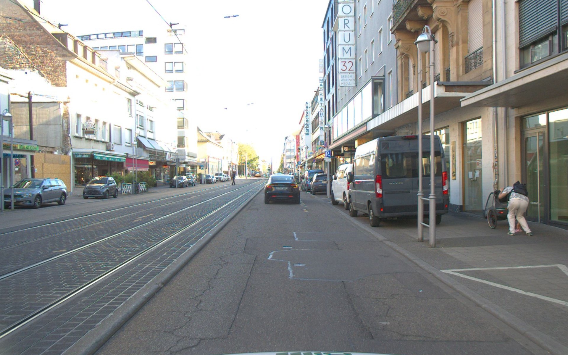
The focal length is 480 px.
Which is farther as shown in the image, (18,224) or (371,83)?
(371,83)

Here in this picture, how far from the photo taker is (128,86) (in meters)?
50.4

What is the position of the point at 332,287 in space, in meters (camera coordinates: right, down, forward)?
(0.60, 1.47, 6.52)

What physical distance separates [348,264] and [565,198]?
8914mm

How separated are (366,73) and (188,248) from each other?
28.4m

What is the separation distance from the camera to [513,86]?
10514mm

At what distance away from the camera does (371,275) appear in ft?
23.7

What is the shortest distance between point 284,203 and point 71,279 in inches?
687

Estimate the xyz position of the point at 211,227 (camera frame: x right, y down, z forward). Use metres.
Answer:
(-2.07, 1.35, 12.83)

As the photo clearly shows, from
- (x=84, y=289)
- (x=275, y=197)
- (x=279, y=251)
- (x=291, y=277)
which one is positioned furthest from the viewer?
(x=275, y=197)

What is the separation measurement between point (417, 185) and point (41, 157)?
28.8 metres

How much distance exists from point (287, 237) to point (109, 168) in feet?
127

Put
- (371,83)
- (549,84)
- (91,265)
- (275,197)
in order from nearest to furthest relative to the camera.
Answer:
(91,265) → (549,84) → (275,197) → (371,83)

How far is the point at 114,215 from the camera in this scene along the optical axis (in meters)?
17.5

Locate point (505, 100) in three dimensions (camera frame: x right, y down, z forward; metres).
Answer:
(5.60, -1.83, 12.33)

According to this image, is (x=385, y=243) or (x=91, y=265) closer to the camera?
(x=91, y=265)

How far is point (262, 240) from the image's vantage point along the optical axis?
10.8 m

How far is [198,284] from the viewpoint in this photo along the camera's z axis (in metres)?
6.61

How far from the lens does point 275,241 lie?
10.8 meters

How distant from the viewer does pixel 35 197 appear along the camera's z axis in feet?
79.1

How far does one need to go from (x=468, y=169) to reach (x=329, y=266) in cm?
1112

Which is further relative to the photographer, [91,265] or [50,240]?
[50,240]

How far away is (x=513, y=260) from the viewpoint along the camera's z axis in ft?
26.4
